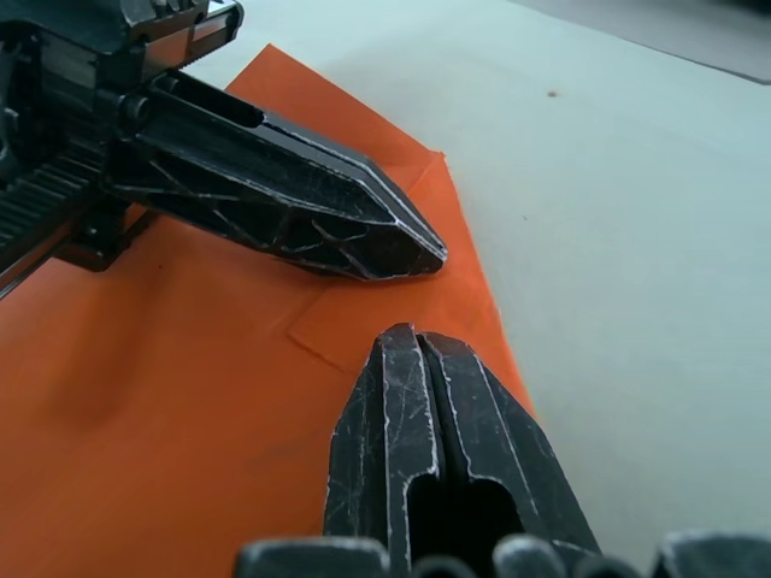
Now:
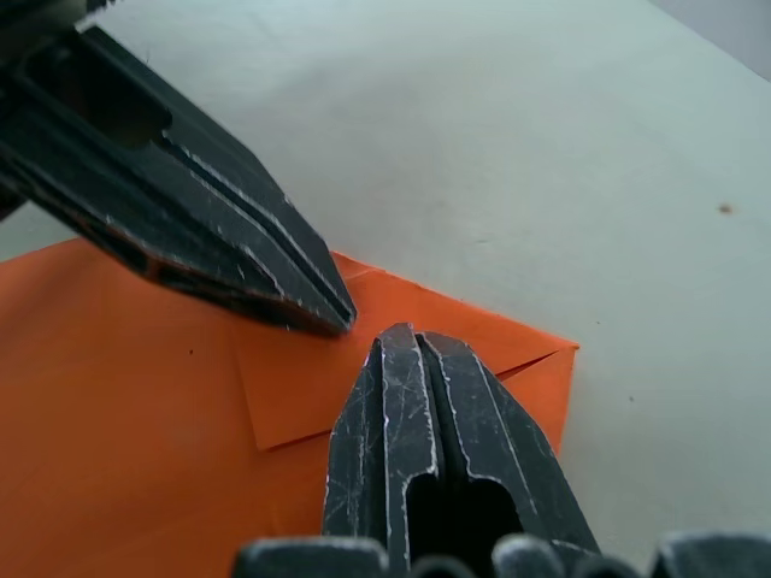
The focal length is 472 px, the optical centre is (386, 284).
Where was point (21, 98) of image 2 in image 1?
moved
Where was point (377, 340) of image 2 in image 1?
on the gripper
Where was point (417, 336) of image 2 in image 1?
on the gripper
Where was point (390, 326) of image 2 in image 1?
on the gripper
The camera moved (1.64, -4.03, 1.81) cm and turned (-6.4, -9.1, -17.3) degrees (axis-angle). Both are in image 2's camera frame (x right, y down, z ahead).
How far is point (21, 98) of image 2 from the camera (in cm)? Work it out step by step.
Same point in image 1: it moved, so can't triangulate
Depth by eye ~ 7.8 cm
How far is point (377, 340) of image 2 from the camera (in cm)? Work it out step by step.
Same point in image 1: it moves with the camera, so can't triangulate
Depth by eye ~ 9.6 cm
